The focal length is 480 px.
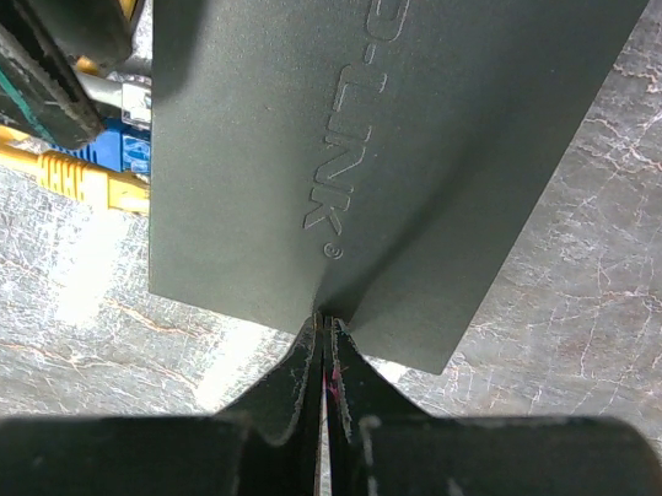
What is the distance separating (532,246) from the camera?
15.4 cm

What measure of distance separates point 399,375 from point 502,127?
11.6cm

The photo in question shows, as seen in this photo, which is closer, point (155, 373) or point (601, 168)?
point (601, 168)

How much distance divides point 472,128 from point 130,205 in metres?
0.10

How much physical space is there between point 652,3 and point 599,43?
29mm

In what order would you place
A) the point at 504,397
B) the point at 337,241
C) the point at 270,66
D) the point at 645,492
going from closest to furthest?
the point at 645,492 < the point at 270,66 < the point at 337,241 < the point at 504,397

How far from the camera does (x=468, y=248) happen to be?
0.422 ft

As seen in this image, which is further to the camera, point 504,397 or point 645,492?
point 504,397

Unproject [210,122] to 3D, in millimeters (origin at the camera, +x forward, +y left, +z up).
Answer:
(120, 30, 31)

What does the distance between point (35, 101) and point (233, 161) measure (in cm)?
4.8

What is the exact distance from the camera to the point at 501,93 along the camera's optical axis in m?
0.11

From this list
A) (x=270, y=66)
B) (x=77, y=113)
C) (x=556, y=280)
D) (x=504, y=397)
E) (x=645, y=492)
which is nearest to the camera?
(x=645, y=492)

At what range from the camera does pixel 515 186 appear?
0.12 metres

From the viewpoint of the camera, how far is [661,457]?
0.645 feet

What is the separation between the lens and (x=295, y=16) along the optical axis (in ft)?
0.34

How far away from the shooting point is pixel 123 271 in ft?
0.61

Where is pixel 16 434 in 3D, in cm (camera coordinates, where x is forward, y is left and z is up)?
(3.3, 2.2, -1.3)

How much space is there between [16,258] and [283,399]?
161 mm

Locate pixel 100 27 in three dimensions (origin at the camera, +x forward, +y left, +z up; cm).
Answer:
(10.5, 5.0, 4.8)

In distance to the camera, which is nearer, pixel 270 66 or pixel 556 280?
pixel 270 66

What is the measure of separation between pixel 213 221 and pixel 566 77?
95 mm

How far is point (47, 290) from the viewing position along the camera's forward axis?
0.20 m

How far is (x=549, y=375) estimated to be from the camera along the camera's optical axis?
0.597ft
